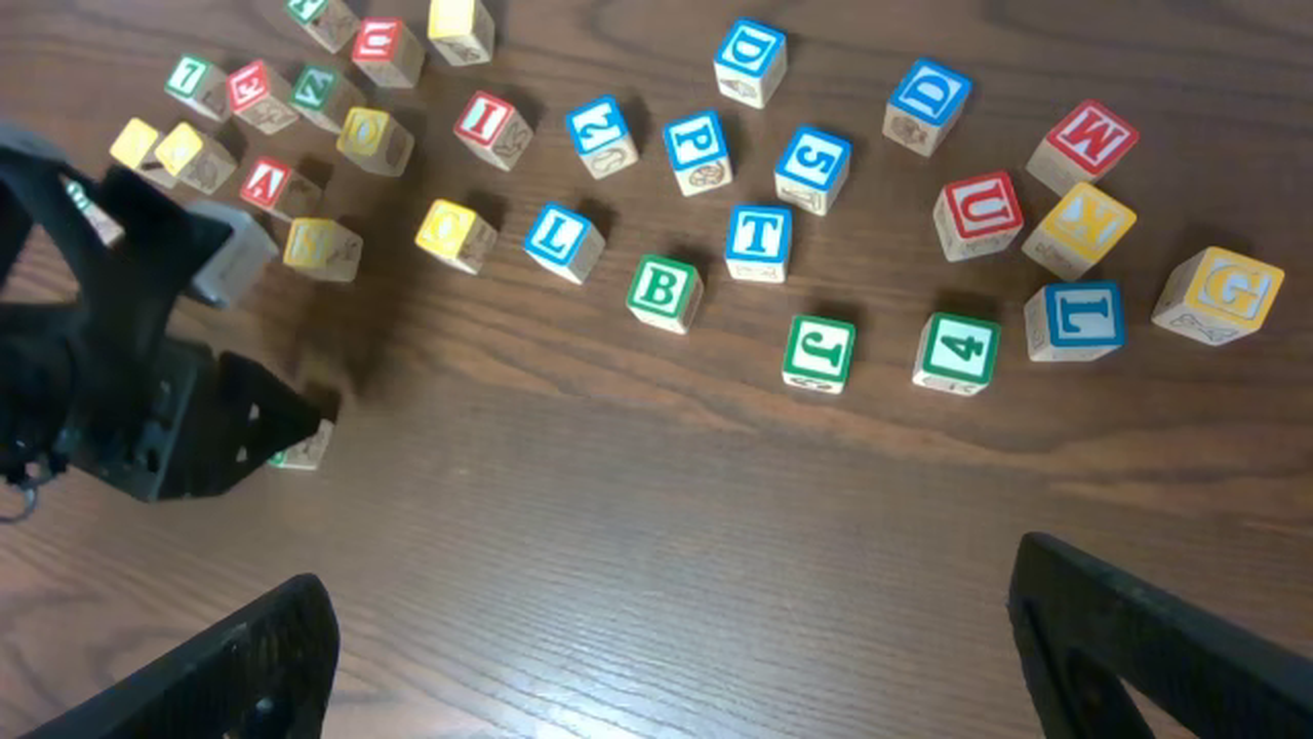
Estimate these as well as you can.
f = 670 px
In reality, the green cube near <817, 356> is 3cm wide.
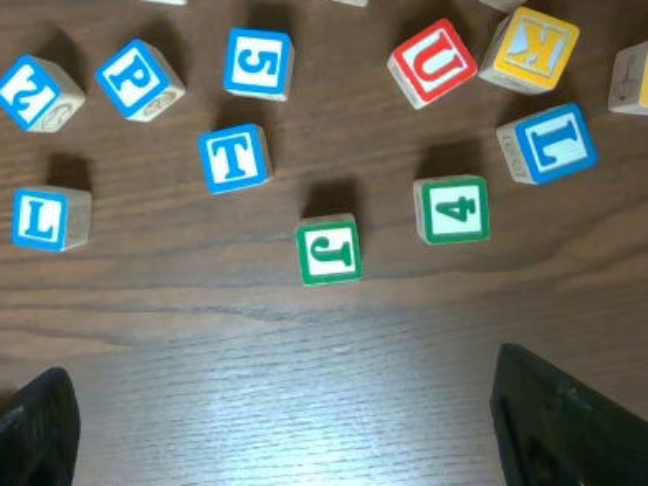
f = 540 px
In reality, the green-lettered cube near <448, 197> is 3cm wide.
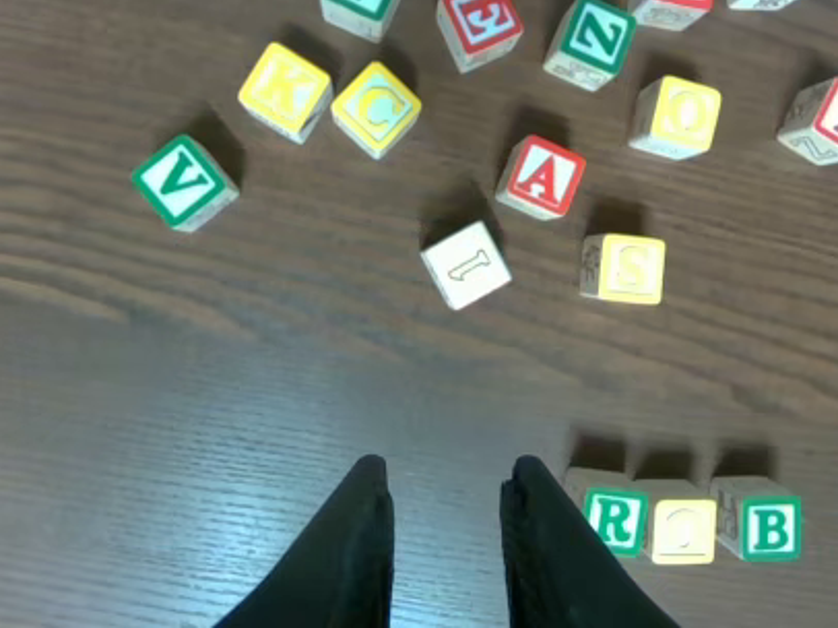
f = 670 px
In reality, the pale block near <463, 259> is 3cm wide.
